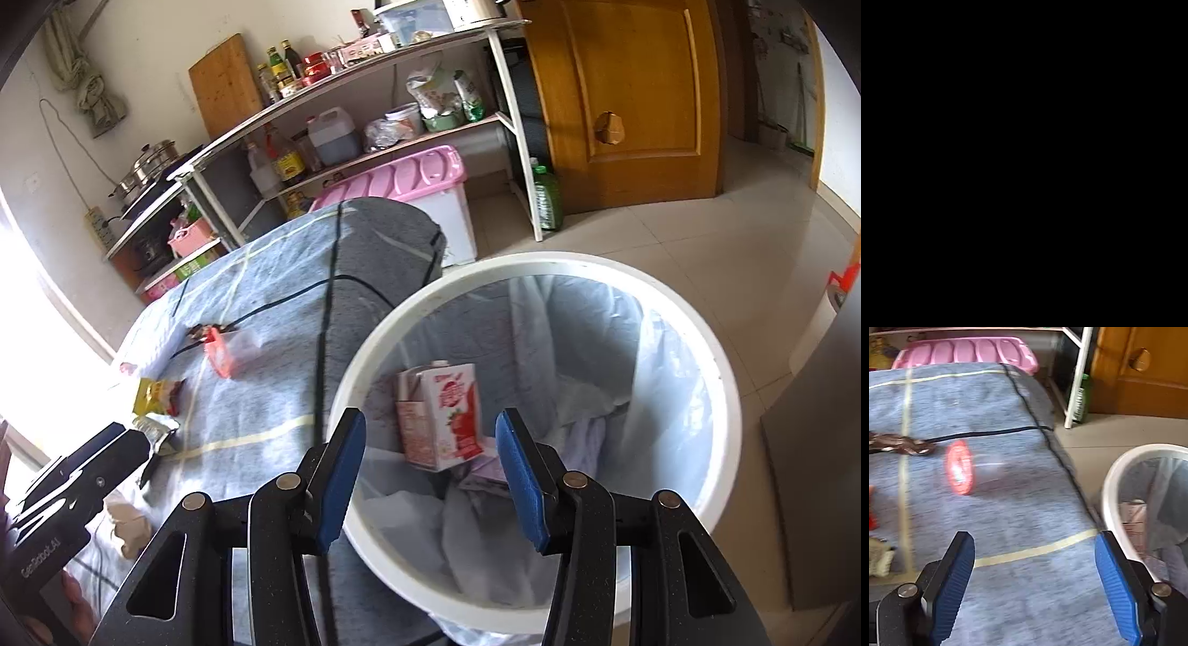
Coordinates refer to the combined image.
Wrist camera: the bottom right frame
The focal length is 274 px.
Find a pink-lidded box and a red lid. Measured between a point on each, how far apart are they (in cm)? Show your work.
Pink-lidded box: at (969, 355), depth: about 95.9 cm
Red lid: at (962, 468), depth: about 22.6 cm
Gap across the image: about 46.4 cm
Depth gap = 95.9 - 22.6 = 73.3 cm
Total distance = sqrt(gap across the image^2 + depth gap^2) = sqrt(46.4^2 + 73.3^2) = 86.8 cm
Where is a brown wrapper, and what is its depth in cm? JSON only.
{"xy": [898, 443], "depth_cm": 27.0}
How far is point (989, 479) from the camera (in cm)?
25.6
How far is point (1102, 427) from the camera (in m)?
1.287
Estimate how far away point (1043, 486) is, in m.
0.256
